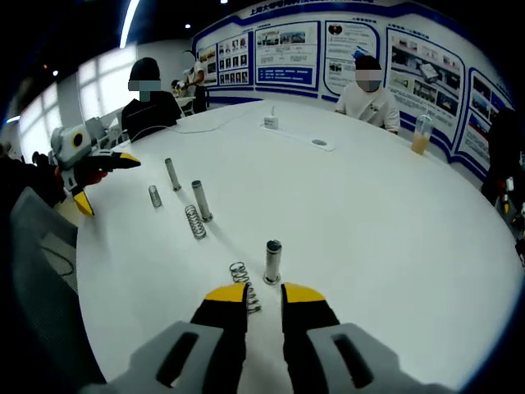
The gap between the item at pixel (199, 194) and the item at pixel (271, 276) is 0.103 m.
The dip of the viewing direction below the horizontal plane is 39°.
